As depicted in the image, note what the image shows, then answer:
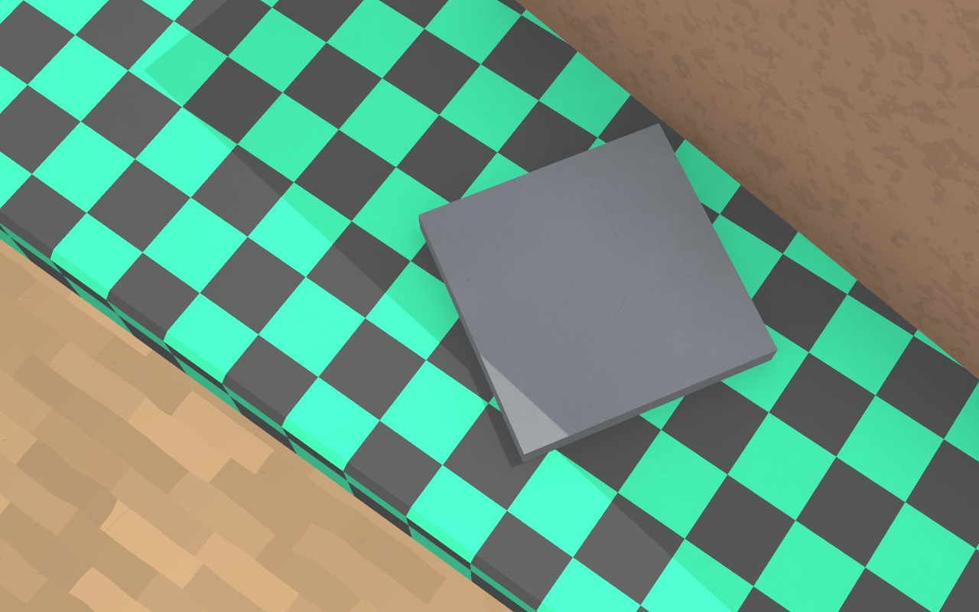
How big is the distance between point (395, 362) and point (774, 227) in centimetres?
9.6

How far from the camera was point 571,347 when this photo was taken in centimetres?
29.6

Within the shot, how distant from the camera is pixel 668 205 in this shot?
1.010 feet

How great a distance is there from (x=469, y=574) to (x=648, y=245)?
0.283 ft

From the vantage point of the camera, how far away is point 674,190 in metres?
0.31

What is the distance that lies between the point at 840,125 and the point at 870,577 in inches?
3.85

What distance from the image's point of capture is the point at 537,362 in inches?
11.59

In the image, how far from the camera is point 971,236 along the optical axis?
26.2 cm

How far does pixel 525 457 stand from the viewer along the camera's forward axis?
290 millimetres

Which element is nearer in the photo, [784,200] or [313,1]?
[784,200]

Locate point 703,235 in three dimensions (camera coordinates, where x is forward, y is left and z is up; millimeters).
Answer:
(305, -50, 16)

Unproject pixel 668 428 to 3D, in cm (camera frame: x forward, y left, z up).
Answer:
(29.7, -4.0, -2.8)

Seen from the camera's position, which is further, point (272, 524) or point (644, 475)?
point (272, 524)

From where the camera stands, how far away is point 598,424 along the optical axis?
0.29m

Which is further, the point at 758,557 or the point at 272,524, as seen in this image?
the point at 272,524

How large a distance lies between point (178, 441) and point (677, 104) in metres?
0.86

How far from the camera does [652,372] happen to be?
0.29 m
